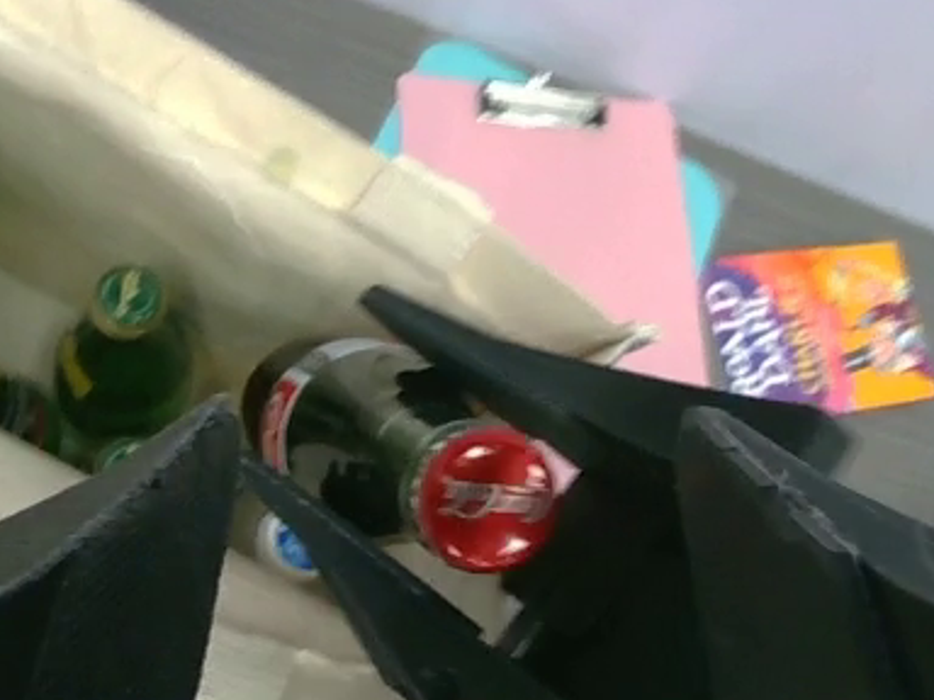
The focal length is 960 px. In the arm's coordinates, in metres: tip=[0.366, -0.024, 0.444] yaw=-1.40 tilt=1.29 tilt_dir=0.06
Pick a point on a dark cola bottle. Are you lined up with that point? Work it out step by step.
Dark cola bottle: at (353, 414)
Spot straight below the gripper: (347, 512)
Offset right in the image ≈ 0.001 m
Offset up in the image ≈ 0.024 m
Image right, in the arm's axes = (cos(yaw), sin(yaw)) = (cos(-1.40), sin(-1.40)) = (0.170, -0.985)
Image up, in the arm's axes = (-sin(yaw), cos(yaw)) = (0.985, 0.170)
Move = offset right × image right + offset up × image up = 0.001 × (0.170, -0.985) + 0.024 × (0.985, 0.170) = (0.024, 0.003) m
New position = tip + move = (0.366, -0.024) + (0.024, 0.003) = (0.390, -0.021) m
Distance to move = √(0.024² + 0.003²) = 0.024 m
Lined up (within 0.02 m)? 0.024 ≥ 0.02, so no
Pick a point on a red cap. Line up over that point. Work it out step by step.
Red cap: at (482, 492)
Spot straight below the gripper: (347, 512)
Offset right in the image ≈ 0.016 m
Offset up in the image ≈ -0.003 m
Image right, in the arm's axes = (cos(yaw), sin(yaw)) = (cos(-1.40), sin(-1.40)) = (0.170, -0.985)
Image up, in the arm's axes = (-sin(yaw), cos(yaw)) = (0.985, 0.170)
Move = offset right × image right + offset up × image up = 0.016 × (0.170, -0.985) + (-0.003) × (0.985, 0.170) = (0.000, -0.016) m
New position = tip + move = (0.366, -0.024) + (0.000, -0.016) = (0.366, -0.040) m
Distance to move = √(0.000² + (-0.016)²) = 0.016 m
Lined up to begin with (within 0.02 m)? 0.016 < 0.02, so yes
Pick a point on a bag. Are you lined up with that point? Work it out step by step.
Bag: at (88, 139)
Spot straight below the gripper: (347, 512)
Offset right in the image ≈ -0.075 m
Offset up in the image ≈ 0.145 m
Image right, in the arm's axes = (cos(yaw), sin(yaw)) = (cos(-1.40), sin(-1.40)) = (0.170, -0.985)
Image up, in the arm's axes = (-sin(yaw), cos(yaw)) = (0.985, 0.170)
Move = offset right × image right + offset up × image up = -0.075 × (0.170, -0.985) + 0.145 × (0.985, 0.170) = (0.130, 0.099) m
New position = tip + move = (0.366, -0.024) + (0.130, 0.099) = (0.496, 0.075) m
Distance to move = √(0.130² + 0.099²) = 0.163 m
Lined up (within 0.02 m)? 0.163 ≥ 0.02, so no
